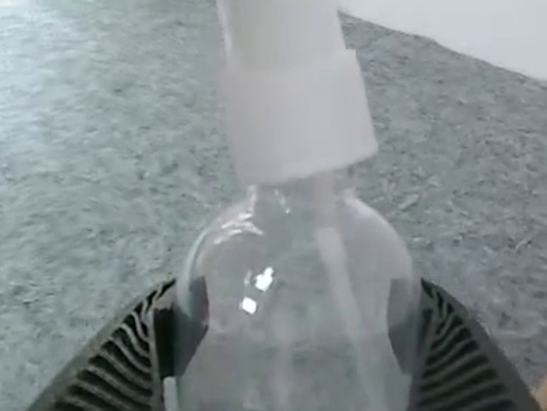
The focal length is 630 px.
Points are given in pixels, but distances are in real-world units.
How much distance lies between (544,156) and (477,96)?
7.3cm

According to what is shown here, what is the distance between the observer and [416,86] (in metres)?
0.437

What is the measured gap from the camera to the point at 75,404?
0.096 m

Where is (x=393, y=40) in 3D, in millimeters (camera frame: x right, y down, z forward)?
(94, -131, 489)

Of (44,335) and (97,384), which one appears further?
(44,335)

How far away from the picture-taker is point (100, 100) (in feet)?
1.423

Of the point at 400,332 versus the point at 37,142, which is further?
the point at 37,142

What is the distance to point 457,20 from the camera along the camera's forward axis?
475 mm

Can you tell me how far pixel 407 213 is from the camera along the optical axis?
1.119ft

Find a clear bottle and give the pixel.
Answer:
[291,346]

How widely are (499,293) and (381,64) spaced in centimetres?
22.2

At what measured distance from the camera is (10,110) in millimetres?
430

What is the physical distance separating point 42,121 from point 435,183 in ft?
0.825

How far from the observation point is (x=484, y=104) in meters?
0.416

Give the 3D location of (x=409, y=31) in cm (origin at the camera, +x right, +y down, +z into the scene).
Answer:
(11.2, -14.3, 50.9)

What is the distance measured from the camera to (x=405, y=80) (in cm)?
44.2

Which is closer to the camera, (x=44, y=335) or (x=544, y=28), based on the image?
(x=44, y=335)

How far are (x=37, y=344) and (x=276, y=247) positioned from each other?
0.211m
